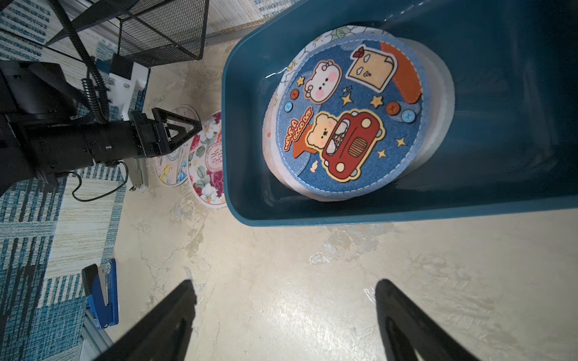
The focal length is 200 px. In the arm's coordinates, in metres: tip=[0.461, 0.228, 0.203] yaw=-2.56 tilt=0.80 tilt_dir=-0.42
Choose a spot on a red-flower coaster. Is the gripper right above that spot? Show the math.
Red-flower coaster: at (205, 154)
Where the gripper would land: (358, 249)
Gap right in the picture ≈ -0.289 m
Gap up in the picture ≈ 0.156 m
Picture right, in the arm's axes = (cos(yaw), sin(yaw)) = (cos(-2.56), sin(-2.56)) = (-0.836, -0.549)
Picture up, in the arm's axes = (-sin(yaw), cos(yaw)) = (0.549, -0.836)
Move = gap right · picture right + gap up · picture up = -0.289 · (-0.836, -0.549) + 0.156 · (0.549, -0.836) = (0.327, 0.028) m
Goal = tip + move = (0.461, 0.228) + (0.327, 0.028) = (0.788, 0.256) m
Length of the move = √(0.327² + 0.028²) = 0.328 m
Lined up (within 0.02 m)? 0.328 ≥ 0.02, so no
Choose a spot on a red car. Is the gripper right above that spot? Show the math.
Red car: at (358, 131)
Where the gripper would land: (358, 249)
Gap right in the picture ≈ 0.016 m
Gap up in the picture ≈ 0.126 m
Picture right, in the arm's axes = (cos(yaw), sin(yaw)) = (cos(-2.56), sin(-2.56)) = (-0.836, -0.549)
Picture up, in the arm's axes = (-sin(yaw), cos(yaw)) = (0.549, -0.836)
Move = gap right · picture right + gap up · picture up = 0.016 · (-0.836, -0.549) + 0.126 · (0.549, -0.836) = (0.056, -0.114) m
Goal = tip + move = (0.461, 0.228) + (0.056, -0.114) = (0.517, 0.114) m
Length of the move = √(0.056² + (-0.114)²) = 0.127 m
Lined up (within 0.02 m)? 0.127 ≥ 0.02, so no
